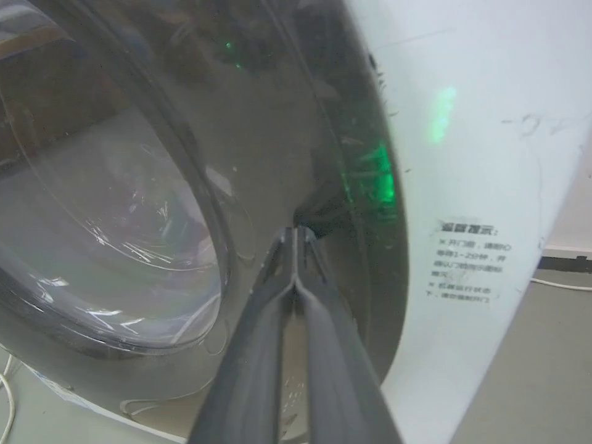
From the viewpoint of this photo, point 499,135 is 108 millimeters away.
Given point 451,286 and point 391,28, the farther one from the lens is point 451,286.
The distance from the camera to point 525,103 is 101 millimeters.
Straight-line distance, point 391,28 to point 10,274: 400 millimeters.
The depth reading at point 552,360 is 561 millimeters.
